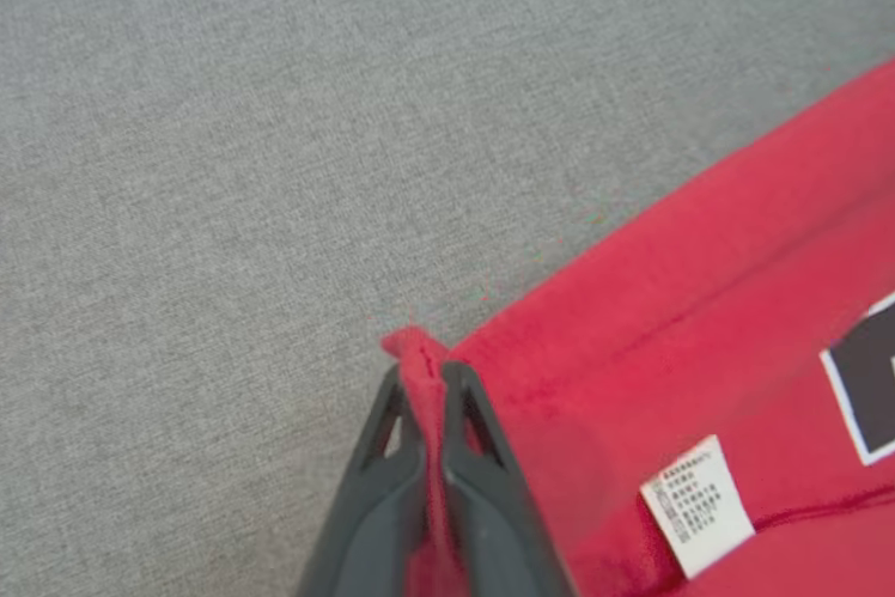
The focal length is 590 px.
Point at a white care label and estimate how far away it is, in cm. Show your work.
Pixel: (698, 504)
Edge pixels: (676, 460), (726, 554)
Apparent size = sqrt((726 - 676)^2 + (554 - 460)^2) = 106 px
Real size ≈ 2.8 cm
Depth = focal length * real size / apparent size = 590 * 2.8 / 106 = 15.6 cm
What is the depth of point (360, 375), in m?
0.17
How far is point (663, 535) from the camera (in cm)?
15.9
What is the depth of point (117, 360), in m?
0.17
